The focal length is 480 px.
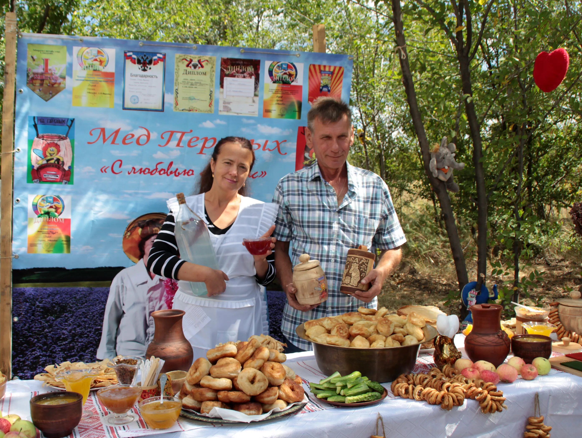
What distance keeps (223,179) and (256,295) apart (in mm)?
679

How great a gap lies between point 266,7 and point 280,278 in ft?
38.1

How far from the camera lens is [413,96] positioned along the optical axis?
15.1 feet

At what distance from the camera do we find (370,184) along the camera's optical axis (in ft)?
9.06

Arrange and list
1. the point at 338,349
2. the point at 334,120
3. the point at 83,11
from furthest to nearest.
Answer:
the point at 83,11, the point at 334,120, the point at 338,349

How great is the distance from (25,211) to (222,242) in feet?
4.70

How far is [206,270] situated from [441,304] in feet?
17.3

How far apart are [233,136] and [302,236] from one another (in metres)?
1.01

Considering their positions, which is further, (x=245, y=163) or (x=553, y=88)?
(x=553, y=88)

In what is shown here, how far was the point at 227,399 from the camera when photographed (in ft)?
5.00

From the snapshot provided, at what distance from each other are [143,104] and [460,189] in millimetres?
5355

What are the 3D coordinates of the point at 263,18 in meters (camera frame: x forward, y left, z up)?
(15.41, 0.86, 6.35)

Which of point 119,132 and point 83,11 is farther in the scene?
point 83,11

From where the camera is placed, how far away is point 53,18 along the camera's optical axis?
11.4 metres

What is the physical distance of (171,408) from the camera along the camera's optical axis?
1451 millimetres

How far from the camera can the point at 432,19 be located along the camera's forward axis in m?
4.57

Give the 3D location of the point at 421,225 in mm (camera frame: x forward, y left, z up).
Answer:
(8336, -2233, -105)

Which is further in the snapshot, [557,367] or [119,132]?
[119,132]

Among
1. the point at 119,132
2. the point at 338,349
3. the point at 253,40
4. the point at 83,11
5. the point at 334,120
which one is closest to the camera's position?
the point at 338,349

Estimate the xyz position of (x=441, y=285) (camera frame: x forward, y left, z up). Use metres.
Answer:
(7.60, -2.36, -1.04)

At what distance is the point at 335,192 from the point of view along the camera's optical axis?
107 inches

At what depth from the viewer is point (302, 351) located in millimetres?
2538

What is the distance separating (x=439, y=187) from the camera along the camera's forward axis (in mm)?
4591
